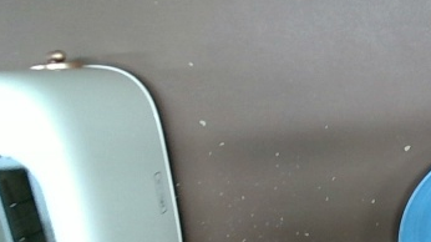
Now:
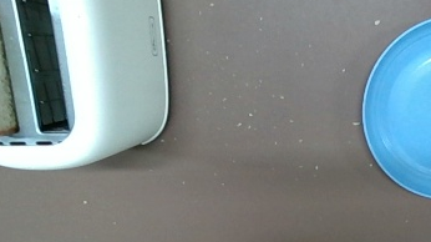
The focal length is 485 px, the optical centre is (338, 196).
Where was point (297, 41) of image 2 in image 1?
[318, 175]
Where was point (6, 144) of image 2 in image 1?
out of view
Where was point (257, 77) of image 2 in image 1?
[277, 215]
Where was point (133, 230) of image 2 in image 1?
out of view
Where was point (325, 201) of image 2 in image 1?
out of view
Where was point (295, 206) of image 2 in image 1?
out of view
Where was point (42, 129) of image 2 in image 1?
out of view
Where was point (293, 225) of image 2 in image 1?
out of view
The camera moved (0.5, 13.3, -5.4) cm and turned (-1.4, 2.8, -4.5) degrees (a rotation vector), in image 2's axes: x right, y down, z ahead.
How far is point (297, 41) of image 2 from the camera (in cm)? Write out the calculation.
Same point in image 1: (318, 175)
Lens distortion: small
Corrected for the turn = (318, 175) rotated by (1.4, -2.8, 4.5) degrees = (296, 161)
Parallax in y = 161 − 41 = 120 px
Pixels from centre = 161 − 196 = -35 px
Depth = (focal length × move down − pixels from centre × move ahead) / parallax = (485 × 13.3 − (-35) × (-5.4)) / 120 = (6450.5 − 189) / 120 = 6261.5 / 120 = 52.2 cm
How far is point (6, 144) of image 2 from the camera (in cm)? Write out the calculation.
Same point in image 1: out of view, so can't triangulate
Estimated depth ≈ 39.6 cm
